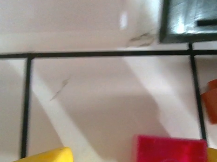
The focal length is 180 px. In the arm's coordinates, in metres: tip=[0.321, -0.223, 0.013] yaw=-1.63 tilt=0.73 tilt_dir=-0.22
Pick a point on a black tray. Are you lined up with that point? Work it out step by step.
Black tray: at (216, 5)
Where the gripper would land if lowered straight down: (134, 156)
Offset right in the picture ≈ 0.033 m
Offset up in the picture ≈ 0.066 m
Picture right, in the arm's axes = (cos(yaw), sin(yaw)) = (cos(-1.63), sin(-1.63)) = (-0.059, -0.998)
Picture up, in the arm's axes = (-sin(yaw), cos(yaw)) = (0.998, -0.059)
Move = offset right × picture right + offset up × picture up = 0.033 × (-0.059, -0.998) + 0.066 × (0.998, -0.059) = (0.064, -0.037) m
New position = tip + move = (0.321, -0.223) + (0.064, -0.037) = (0.385, -0.260) m
Distance to move = √(0.064² + (-0.037)²) = 0.074 m
Lined up (within 0.02 m)? 0.074 ≥ 0.02, so no
